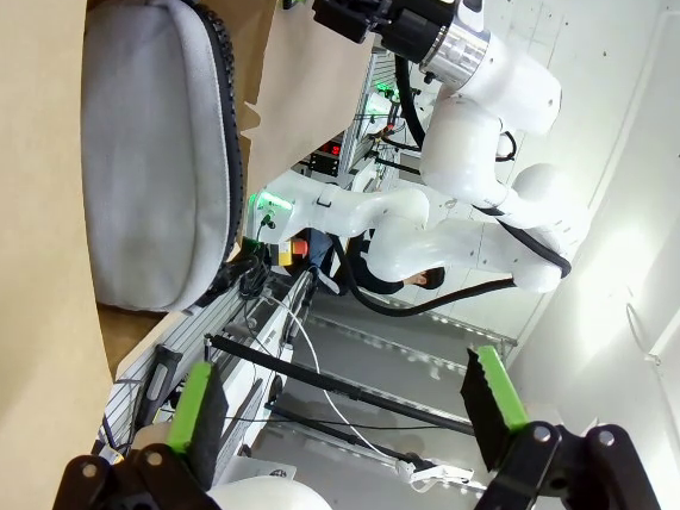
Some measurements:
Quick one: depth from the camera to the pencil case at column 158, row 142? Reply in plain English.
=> In this image, the depth of the pencil case at column 158, row 142 is roughly 21.4 cm.
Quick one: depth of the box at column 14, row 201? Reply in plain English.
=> In this image, the depth of the box at column 14, row 201 is roughly 11.8 cm.
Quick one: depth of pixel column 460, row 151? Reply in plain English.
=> In this image, the depth of pixel column 460, row 151 is roughly 47.8 cm.
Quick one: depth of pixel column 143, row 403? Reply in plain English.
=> In this image, the depth of pixel column 143, row 403 is roughly 74.3 cm.
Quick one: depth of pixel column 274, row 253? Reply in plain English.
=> In this image, the depth of pixel column 274, row 253 is roughly 114.3 cm.
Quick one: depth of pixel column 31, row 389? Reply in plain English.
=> In this image, the depth of pixel column 31, row 389 is roughly 14.0 cm.
